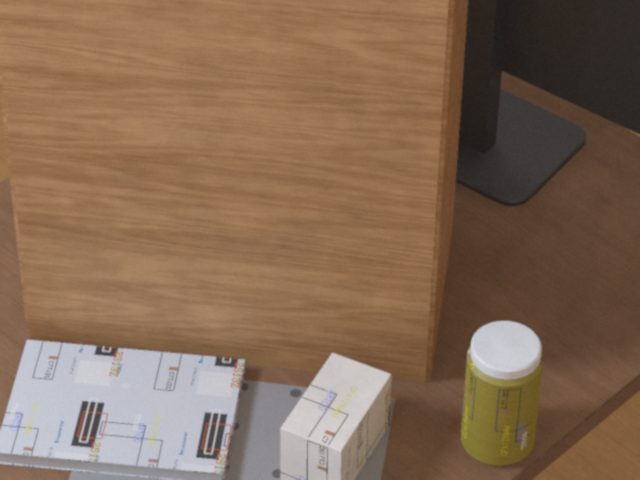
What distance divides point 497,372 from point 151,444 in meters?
0.372

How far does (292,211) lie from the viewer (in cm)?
230.8

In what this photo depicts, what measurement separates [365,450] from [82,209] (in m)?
0.384

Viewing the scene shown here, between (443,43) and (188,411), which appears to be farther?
(188,411)

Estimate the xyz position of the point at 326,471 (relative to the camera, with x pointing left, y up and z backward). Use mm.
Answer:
(-7, -235, -2308)

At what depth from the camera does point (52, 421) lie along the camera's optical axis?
2383 millimetres

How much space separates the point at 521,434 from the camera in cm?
233.8

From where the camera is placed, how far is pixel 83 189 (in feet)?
7.639

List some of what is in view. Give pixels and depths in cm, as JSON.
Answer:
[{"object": "jar", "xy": [501, 393], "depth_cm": 228.8}, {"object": "monitor", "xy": [551, 59], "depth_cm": 259.1}]

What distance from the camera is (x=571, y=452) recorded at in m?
3.612

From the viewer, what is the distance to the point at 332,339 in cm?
242.8

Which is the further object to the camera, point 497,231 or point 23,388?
point 497,231

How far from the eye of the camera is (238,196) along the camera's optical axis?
90.72 inches

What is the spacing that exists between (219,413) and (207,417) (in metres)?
0.014

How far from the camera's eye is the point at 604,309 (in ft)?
8.328

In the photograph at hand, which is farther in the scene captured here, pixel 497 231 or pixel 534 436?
pixel 497 231

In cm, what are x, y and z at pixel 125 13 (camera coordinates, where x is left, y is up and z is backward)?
(18.5, 21.5, -216.2)

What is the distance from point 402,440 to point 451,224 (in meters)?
0.306
